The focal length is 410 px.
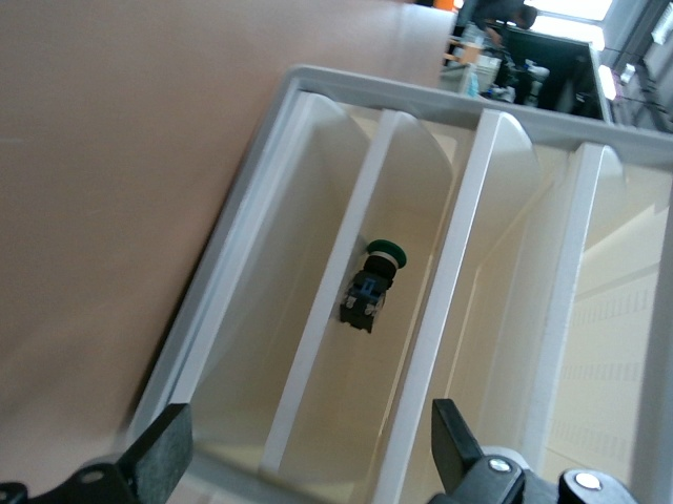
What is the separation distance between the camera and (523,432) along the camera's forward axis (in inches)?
8.28

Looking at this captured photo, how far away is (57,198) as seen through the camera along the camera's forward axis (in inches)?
6.24

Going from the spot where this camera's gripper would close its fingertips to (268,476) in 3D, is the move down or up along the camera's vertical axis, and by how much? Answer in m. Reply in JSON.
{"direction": "down", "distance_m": 0.060}

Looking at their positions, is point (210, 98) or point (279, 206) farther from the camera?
point (279, 206)

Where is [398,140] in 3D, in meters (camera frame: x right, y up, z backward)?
(0.043, 0.086, -0.302)

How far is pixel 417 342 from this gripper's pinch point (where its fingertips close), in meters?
0.077

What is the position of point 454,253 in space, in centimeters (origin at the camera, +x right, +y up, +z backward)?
(6.5, 0.2, -22.9)

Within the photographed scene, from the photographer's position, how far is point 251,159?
27.9 cm

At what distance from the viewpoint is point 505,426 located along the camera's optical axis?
0.780 feet

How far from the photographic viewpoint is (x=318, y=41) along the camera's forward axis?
1.125ft

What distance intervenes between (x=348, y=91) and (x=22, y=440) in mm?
269

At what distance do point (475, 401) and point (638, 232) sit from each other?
176 millimetres

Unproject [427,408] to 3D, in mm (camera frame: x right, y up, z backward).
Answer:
(75, -130, -346)

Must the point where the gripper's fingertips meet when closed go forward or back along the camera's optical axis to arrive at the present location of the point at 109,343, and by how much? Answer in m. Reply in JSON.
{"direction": "forward", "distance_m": 0.049}

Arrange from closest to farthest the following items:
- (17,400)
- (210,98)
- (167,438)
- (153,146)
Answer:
(167,438)
(17,400)
(153,146)
(210,98)

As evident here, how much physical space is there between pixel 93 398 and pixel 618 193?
0.355 meters

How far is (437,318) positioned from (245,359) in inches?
6.06

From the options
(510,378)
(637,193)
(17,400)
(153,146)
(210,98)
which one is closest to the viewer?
(17,400)

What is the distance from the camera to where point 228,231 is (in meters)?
0.268

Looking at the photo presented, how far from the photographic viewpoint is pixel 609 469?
10.17 inches

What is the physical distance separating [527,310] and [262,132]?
21.5 centimetres

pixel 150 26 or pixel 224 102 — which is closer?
pixel 150 26

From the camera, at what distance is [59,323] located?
17.8cm

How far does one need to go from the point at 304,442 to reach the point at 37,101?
23.4 cm

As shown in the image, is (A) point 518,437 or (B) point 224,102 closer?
(A) point 518,437

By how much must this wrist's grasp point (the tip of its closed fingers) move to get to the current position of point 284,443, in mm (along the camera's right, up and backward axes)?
(-21, -43, -63)

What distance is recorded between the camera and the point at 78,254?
0.176m
